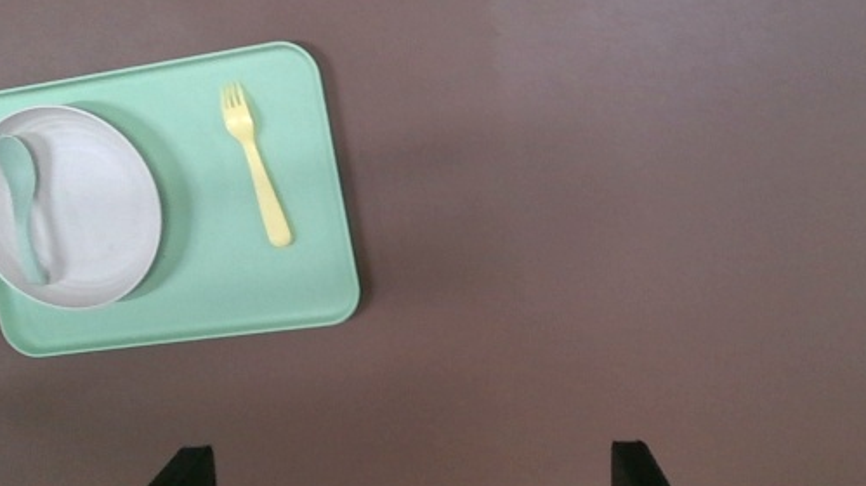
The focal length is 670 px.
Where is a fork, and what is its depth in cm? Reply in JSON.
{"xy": [236, 113], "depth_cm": 60.9}
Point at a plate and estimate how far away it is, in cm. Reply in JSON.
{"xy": [98, 205], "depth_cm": 64.5}
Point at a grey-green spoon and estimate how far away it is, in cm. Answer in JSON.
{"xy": [13, 153], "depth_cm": 61.9}
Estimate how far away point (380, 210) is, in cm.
62.1
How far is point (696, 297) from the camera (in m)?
0.605
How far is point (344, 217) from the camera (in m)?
0.623
